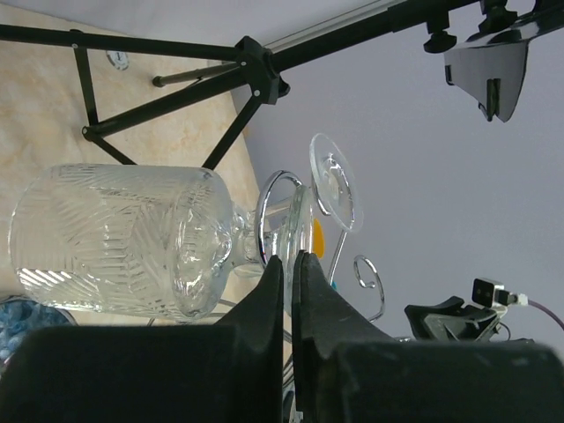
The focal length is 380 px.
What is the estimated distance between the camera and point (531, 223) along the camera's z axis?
0.785m

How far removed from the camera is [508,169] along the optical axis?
0.780 meters

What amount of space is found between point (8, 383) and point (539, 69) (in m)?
0.911

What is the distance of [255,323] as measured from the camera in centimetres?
8.1

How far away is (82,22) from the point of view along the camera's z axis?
526mm

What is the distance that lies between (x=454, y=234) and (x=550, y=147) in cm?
26.0

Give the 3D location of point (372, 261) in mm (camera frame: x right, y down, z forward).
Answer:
(226, 124, 944)

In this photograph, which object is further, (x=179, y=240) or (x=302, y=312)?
(x=179, y=240)

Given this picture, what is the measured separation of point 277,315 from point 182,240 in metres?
0.049

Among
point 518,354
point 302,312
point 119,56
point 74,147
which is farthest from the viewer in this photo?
point 119,56

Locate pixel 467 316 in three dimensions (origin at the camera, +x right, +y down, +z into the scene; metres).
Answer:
(0.279, 0.159, 0.561)

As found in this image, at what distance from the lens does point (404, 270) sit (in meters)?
0.919

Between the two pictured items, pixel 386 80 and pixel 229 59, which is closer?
pixel 229 59

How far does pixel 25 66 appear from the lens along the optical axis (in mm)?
440

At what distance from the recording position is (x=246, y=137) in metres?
0.981

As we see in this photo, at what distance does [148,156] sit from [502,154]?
2.277 ft

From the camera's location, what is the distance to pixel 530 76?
72.6cm
